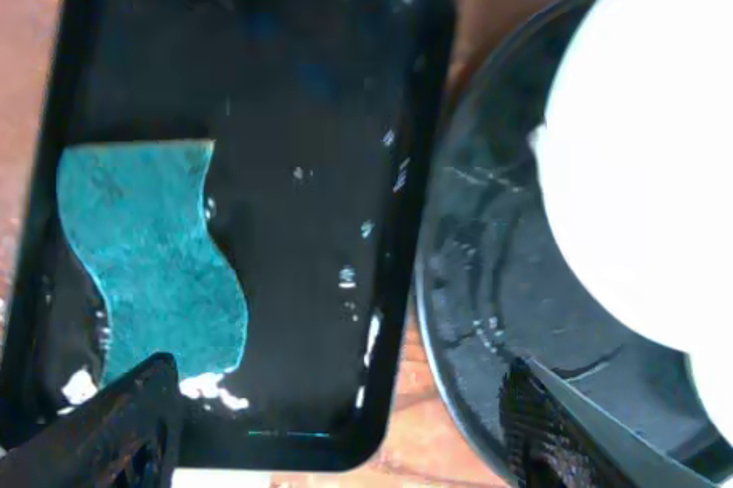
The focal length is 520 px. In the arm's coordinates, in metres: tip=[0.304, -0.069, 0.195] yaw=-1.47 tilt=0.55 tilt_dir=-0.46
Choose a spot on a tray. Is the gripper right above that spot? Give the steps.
Tray: at (254, 37)
Going straight down, the gripper lands at: (231, 264)
Offset right in the picture ≈ 0.012 m
Offset up in the picture ≈ 0.120 m
Picture right, in the arm's axes = (cos(yaw), sin(yaw)) = (cos(-1.47), sin(-1.47)) = (0.101, -0.995)
Picture up, in the arm's axes = (-sin(yaw), cos(yaw)) = (0.995, 0.101)
Move = offset right * picture right + offset up * picture up = 0.012 * (0.101, -0.995) + 0.120 * (0.995, 0.101) = (0.121, 0.000) m
Goal = tip + move = (0.304, -0.069) + (0.121, 0.000) = (0.425, -0.069) m
Length of the move = sqrt(0.121^2 + 0.000^2) = 0.121 m
Lined up (within 0.02 m)? 0.121 >= 0.02, so no
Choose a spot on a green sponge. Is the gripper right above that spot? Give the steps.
Green sponge: at (130, 183)
Going straight down, the gripper lands at: (231, 264)
Offset right in the picture ≈ -0.049 m
Offset up in the picture ≈ 0.041 m
Picture right, in the arm's axes = (cos(yaw), sin(yaw)) = (cos(-1.47), sin(-1.47)) = (0.101, -0.995)
Picture up, in the arm's axes = (-sin(yaw), cos(yaw)) = (0.995, 0.101)
Move = offset right * picture right + offset up * picture up = -0.049 * (0.101, -0.995) + 0.041 * (0.995, 0.101) = (0.036, 0.053) m
Goal = tip + move = (0.304, -0.069) + (0.036, 0.053) = (0.340, -0.016) m
Length of the move = sqrt(0.036^2 + 0.053^2) = 0.064 m
Lined up (within 0.02 m)? 0.064 >= 0.02, so no
